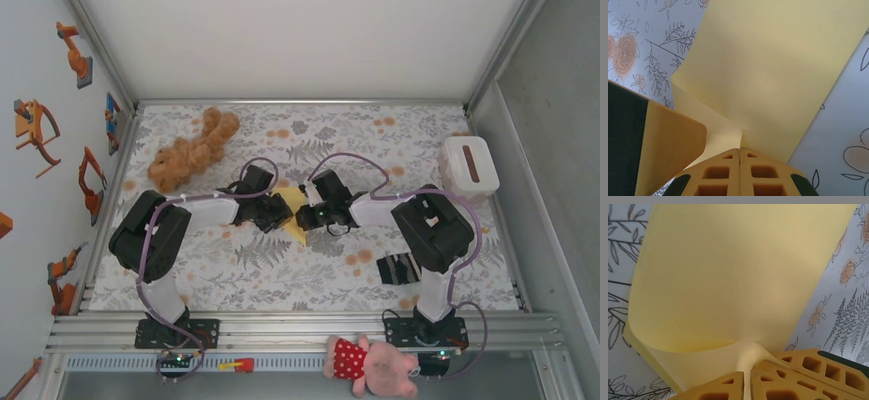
From the lens, the sheet at 736,264 is about 8 centimetres away.
The distance of the sheet at 736,264 from pixel 848,216 is about 9 centimetres.
distance from pixel 788,315 to pixel 690,248 is roughly 8 centimetres
In this image, the depth of pixel 683,225 is roughly 6 centimetres.
From where the picture was taken, pixel 668,250 is about 6 centimetres away.
Pixel 788,315 lies at roughly 12 centimetres from the camera.
Relative to the camera, pixel 733,313 sits at a depth of 9 centimetres.
The estimated depth of pixel 848,216 from the camera is 12 centimetres.
